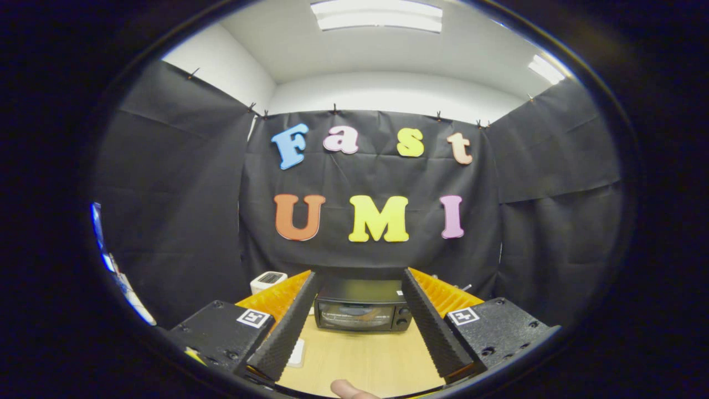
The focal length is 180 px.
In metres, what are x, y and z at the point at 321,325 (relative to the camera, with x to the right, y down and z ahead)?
(-0.136, 0.500, 0.520)

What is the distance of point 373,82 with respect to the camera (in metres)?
1.63

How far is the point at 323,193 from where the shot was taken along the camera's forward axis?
3.500 feet

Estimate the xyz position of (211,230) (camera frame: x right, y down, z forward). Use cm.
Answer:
(-82.8, 15.4, 76.8)

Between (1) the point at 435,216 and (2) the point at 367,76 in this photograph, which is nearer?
(1) the point at 435,216

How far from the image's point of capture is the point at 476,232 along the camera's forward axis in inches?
39.38

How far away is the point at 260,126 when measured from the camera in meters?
1.11

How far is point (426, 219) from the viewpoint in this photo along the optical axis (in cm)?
102.1

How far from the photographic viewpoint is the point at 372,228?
1.01 m

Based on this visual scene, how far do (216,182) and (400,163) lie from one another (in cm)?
115.0

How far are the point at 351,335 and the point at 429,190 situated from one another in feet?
3.26

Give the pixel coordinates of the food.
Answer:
(351, 391)

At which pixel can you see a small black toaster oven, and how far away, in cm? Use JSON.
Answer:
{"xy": [361, 312], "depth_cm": 48.3}

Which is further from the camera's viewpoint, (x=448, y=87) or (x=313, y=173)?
(x=448, y=87)

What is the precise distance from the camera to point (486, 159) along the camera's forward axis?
1.12 m

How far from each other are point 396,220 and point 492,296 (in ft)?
3.32

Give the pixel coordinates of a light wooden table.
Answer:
(366, 357)

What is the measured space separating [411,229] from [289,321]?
99.5 centimetres

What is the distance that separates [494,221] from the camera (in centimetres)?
100.4

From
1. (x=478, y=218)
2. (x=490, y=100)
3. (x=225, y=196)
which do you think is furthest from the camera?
(x=490, y=100)
